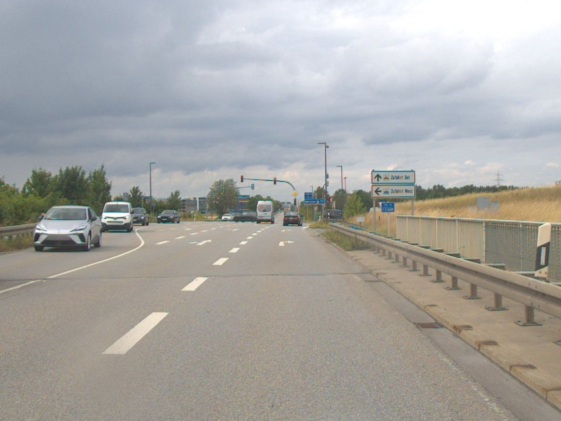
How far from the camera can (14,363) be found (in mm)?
7453

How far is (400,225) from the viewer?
2499cm

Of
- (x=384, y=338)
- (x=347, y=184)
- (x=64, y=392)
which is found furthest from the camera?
(x=347, y=184)

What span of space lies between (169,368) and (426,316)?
4539mm

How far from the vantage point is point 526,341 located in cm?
795

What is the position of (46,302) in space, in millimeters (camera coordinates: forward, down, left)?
(12322, 1425, 3813)

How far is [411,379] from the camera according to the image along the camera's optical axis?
6717 millimetres

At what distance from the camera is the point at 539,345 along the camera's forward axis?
788 centimetres

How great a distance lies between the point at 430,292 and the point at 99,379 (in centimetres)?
745

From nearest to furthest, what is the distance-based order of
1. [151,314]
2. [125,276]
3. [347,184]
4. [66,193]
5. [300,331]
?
[300,331] → [151,314] → [125,276] → [347,184] → [66,193]

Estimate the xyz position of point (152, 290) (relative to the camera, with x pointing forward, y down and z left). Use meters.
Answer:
(14.26, 1.44, 2.41)

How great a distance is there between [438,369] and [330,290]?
7322 mm

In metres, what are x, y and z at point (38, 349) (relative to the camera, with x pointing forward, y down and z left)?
(8.12, 1.42, 2.59)

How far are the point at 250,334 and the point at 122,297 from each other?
15.0 feet

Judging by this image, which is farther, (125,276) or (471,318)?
(125,276)

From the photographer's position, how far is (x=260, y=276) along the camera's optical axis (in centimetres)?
1746

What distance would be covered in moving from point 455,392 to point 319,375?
4.21ft

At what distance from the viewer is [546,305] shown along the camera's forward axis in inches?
295

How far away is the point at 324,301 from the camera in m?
12.6

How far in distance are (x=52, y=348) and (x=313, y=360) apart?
114 inches

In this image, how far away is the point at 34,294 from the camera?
535 inches

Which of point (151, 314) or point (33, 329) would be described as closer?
point (33, 329)

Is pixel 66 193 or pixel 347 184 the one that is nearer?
pixel 347 184
